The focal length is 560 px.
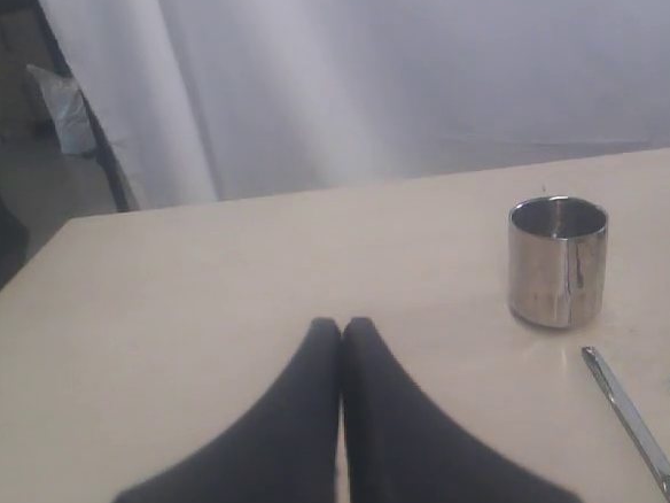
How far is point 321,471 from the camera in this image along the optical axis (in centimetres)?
6.3

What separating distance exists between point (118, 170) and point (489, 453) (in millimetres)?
989

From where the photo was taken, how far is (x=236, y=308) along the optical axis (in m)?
0.503

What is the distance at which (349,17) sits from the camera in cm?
82.2

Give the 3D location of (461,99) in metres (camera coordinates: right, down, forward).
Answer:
(0.199, -0.238, 0.871)

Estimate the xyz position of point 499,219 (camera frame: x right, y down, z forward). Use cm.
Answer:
(17.3, -3.3, 59.0)

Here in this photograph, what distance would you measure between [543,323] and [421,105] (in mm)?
542

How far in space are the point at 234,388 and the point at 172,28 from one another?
2.065ft

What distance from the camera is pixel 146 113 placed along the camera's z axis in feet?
2.917

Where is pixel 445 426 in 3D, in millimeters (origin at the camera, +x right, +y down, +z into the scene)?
(15, 23, 77)

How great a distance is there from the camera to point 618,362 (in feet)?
1.260

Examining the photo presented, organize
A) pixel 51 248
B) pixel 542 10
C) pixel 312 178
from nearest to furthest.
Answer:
1. pixel 51 248
2. pixel 542 10
3. pixel 312 178

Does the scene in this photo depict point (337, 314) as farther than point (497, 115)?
No

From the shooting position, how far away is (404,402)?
8.3 centimetres

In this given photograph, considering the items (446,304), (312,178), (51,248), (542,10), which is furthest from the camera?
(312,178)

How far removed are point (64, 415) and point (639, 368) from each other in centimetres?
39.3

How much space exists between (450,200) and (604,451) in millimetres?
364

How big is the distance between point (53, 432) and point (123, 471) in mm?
72

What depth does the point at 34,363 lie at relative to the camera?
46.7 centimetres

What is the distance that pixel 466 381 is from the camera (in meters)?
0.389

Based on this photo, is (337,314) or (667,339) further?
(337,314)

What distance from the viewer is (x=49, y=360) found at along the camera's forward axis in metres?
0.470

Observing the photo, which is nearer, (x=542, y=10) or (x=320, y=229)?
(x=320, y=229)
